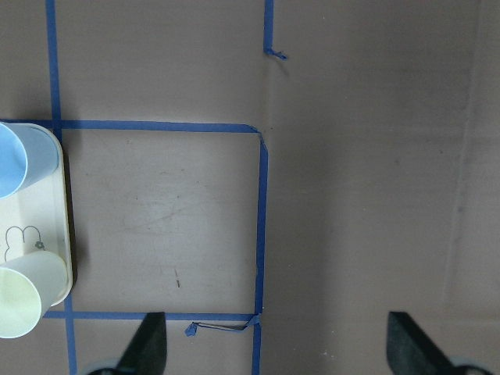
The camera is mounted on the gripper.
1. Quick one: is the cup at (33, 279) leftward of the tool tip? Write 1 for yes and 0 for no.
1
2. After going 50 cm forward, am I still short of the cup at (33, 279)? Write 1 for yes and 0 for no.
0
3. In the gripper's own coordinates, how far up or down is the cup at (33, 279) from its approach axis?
down: 5.8 cm
